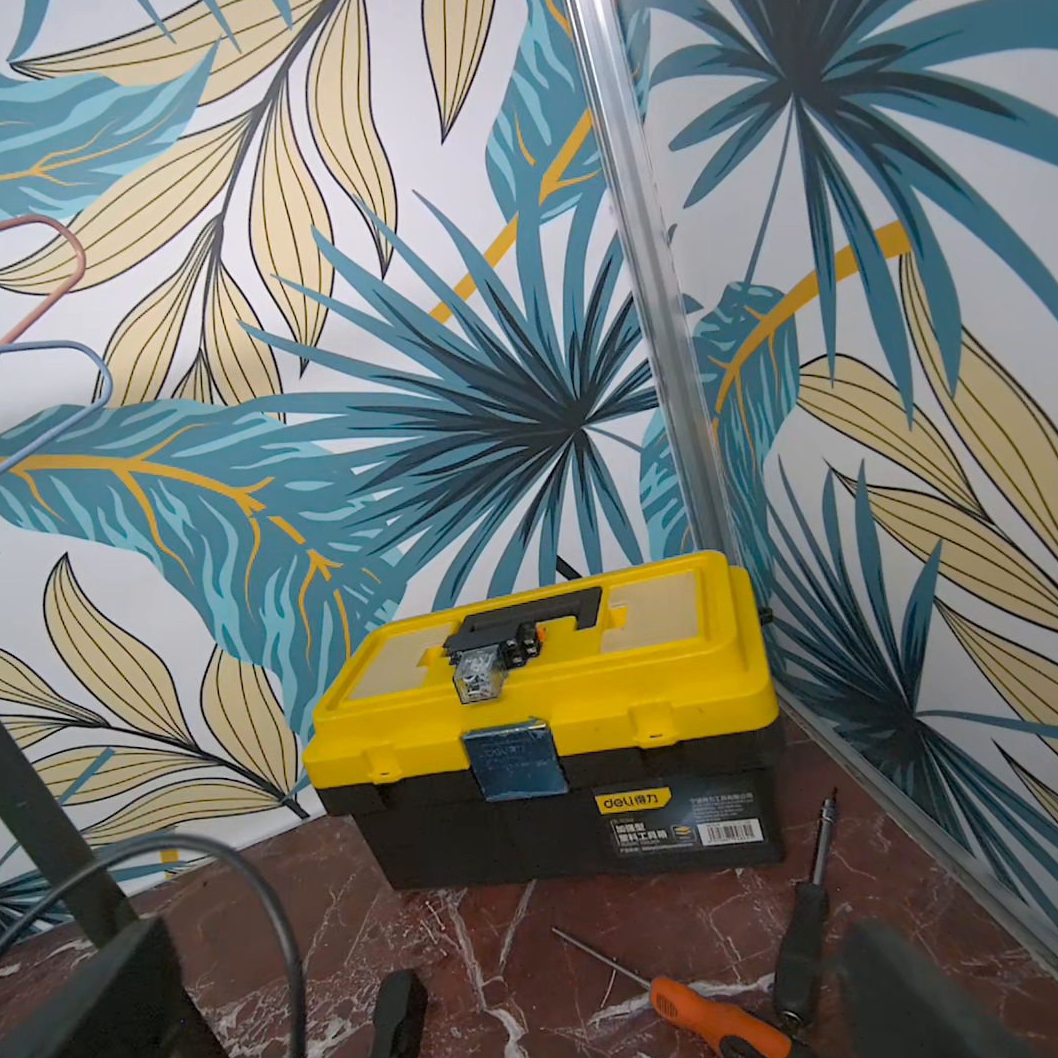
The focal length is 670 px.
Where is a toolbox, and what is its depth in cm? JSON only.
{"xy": [543, 726], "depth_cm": 46.1}
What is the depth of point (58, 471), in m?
0.64
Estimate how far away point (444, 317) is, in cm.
65.5
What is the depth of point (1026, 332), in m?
0.30
